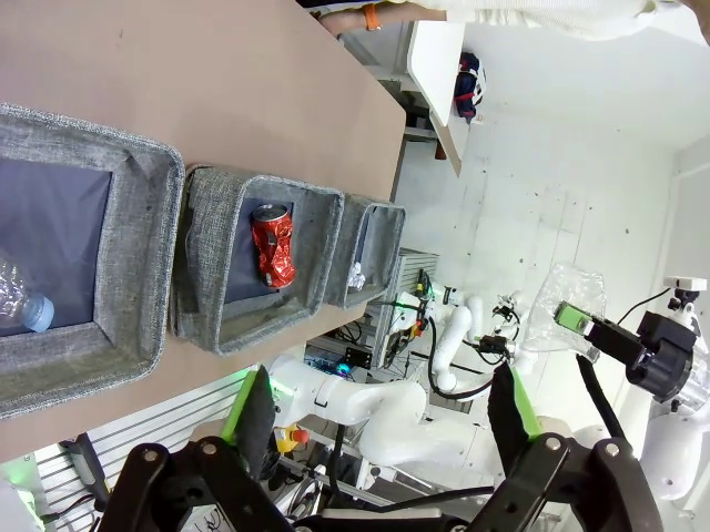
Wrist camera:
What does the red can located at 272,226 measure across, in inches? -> 1.9
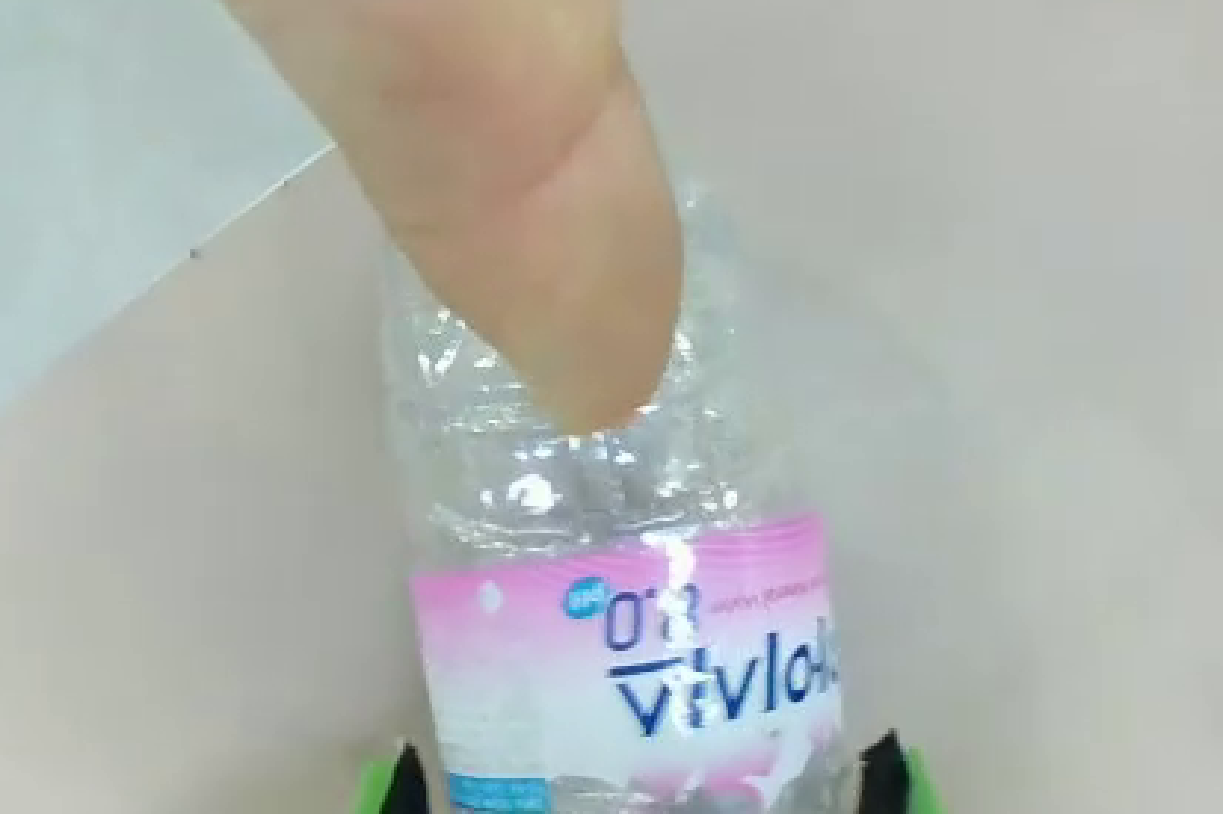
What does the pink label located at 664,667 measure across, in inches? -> 1.1
